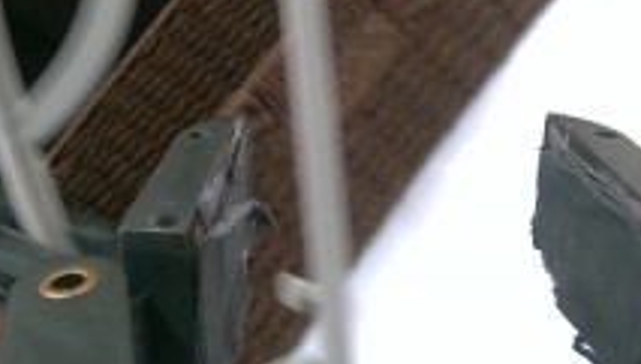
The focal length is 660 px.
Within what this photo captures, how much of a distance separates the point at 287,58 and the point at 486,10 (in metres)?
0.13

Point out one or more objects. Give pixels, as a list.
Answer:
- thin hanger rod (305,70)

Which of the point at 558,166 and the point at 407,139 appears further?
the point at 407,139

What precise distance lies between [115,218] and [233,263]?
504 mm

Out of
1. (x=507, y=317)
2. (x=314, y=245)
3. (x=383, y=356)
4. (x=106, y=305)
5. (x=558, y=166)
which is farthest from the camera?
(x=314, y=245)

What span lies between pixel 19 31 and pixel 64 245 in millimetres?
1002

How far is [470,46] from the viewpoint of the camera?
0.37 meters

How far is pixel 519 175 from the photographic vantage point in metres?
0.33

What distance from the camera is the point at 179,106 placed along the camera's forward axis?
565 mm

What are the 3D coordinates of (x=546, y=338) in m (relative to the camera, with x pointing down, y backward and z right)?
(0.064, -0.273, 0.093)

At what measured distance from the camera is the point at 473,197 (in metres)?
0.35

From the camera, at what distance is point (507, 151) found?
34.6 cm

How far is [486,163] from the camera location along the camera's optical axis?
352 mm

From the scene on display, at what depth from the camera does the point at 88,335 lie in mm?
62

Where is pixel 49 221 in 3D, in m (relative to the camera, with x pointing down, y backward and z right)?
(0.011, -0.187, -0.076)

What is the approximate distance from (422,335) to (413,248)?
0.05 meters

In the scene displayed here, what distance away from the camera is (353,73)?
13.46 inches

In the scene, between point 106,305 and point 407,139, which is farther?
point 407,139
